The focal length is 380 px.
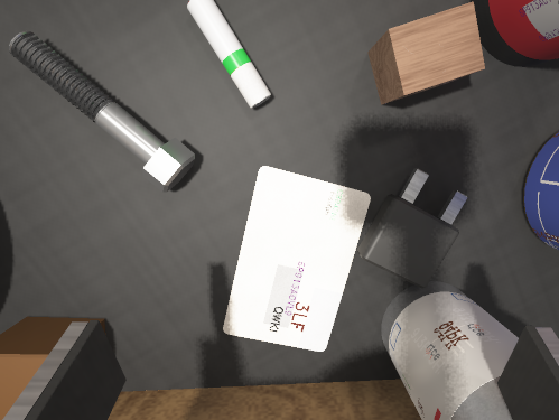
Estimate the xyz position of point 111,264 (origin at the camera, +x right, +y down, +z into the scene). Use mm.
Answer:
(-77, 27, 185)

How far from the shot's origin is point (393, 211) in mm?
164

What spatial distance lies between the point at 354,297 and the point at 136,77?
0.457ft

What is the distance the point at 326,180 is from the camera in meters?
0.18

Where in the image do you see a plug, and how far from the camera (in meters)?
[411,234], 0.166 meters

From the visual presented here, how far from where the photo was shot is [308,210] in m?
0.18

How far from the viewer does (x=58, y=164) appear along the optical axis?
17.8 centimetres

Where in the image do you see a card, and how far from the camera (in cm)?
(295,259), 18.3 cm

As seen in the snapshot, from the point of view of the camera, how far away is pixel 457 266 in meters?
0.18

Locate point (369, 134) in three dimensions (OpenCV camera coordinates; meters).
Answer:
(0.042, -0.034, 0.174)

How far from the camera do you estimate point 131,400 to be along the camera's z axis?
0.19 m

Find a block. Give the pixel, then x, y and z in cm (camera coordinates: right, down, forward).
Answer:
(427,53), at (5.4, -5.6, 13.6)

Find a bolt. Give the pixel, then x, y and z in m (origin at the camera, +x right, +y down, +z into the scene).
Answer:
[104, 112], at (-0.066, -0.037, 0.160)

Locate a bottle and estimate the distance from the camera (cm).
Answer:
[471,410], 10.3 cm

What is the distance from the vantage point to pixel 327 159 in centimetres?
17.6

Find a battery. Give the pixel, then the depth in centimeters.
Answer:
(227, 48), 15.9 centimeters

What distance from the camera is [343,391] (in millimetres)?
186
